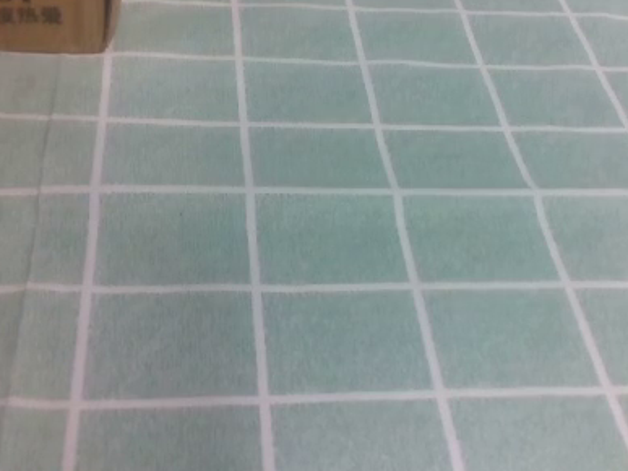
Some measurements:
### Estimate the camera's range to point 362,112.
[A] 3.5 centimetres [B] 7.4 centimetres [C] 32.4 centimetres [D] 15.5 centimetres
[C]

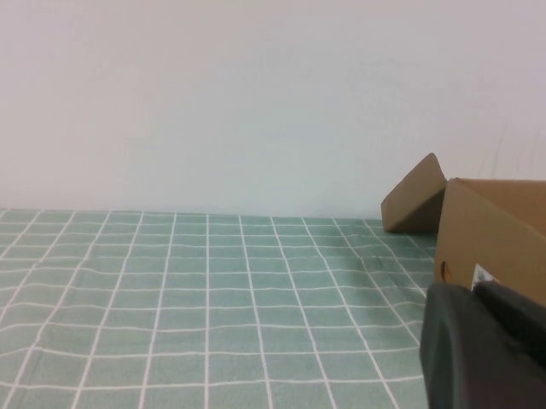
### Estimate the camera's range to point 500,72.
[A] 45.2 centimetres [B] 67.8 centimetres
[B]

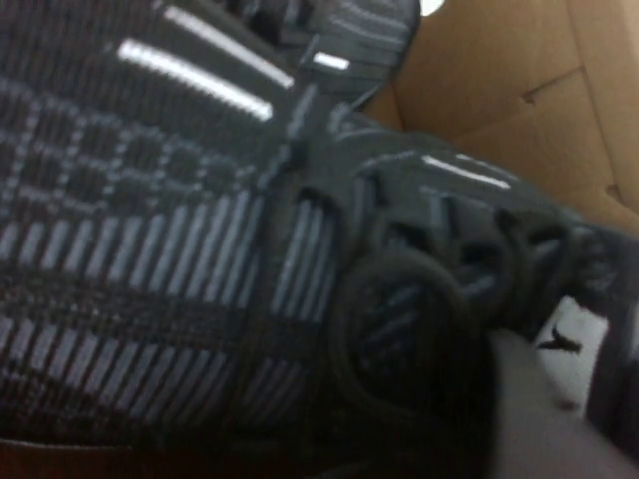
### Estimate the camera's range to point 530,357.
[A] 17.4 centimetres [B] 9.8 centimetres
[B]

